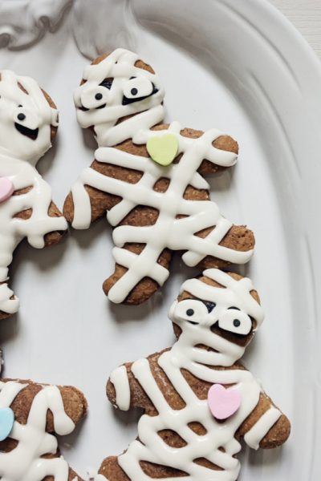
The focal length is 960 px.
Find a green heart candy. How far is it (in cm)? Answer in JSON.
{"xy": [163, 148], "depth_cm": 38.4}
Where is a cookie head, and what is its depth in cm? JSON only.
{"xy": [216, 317], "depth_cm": 37.7}
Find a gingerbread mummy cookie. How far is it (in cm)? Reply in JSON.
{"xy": [148, 181], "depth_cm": 38.7}
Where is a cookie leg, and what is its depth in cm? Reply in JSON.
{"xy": [143, 284], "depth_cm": 38.8}
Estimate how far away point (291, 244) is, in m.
0.397
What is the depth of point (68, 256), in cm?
40.4
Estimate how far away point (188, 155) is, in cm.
38.7
